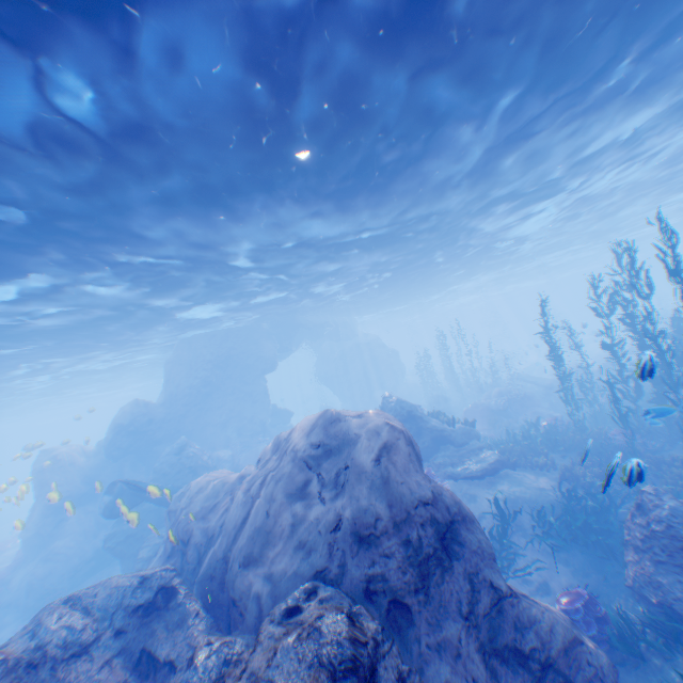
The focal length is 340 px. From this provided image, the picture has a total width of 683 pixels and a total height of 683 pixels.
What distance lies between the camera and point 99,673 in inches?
215

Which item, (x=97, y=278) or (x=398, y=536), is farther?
(x=97, y=278)

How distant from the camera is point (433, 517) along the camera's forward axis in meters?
5.68

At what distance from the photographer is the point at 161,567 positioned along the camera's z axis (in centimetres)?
735

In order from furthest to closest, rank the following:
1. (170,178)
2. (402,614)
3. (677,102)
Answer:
(677,102)
(170,178)
(402,614)

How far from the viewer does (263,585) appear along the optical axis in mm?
5742

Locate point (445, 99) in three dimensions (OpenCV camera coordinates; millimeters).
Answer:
(2773, -6442, 9102)

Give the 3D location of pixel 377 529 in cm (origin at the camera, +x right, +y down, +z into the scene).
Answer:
(57, 299, 541)

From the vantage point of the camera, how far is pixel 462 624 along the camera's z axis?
16.4ft

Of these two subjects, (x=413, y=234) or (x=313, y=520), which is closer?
(x=313, y=520)

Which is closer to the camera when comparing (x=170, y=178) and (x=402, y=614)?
(x=402, y=614)

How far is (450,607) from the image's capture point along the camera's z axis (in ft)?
16.7

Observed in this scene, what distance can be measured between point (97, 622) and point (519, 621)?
7.29 metres

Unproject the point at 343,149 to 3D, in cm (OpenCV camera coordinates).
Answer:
(5, -561, 1001)

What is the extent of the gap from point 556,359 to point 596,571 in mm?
8789

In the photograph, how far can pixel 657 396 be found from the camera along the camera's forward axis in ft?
43.9

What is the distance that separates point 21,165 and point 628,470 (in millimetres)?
13517

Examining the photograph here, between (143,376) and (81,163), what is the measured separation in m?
42.3

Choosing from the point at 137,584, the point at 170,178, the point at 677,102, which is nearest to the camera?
the point at 137,584

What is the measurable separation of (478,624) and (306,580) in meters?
2.67

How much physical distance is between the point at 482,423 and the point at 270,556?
65.9 ft

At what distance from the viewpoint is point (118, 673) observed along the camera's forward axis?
5.60 m

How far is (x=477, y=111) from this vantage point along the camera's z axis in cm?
994
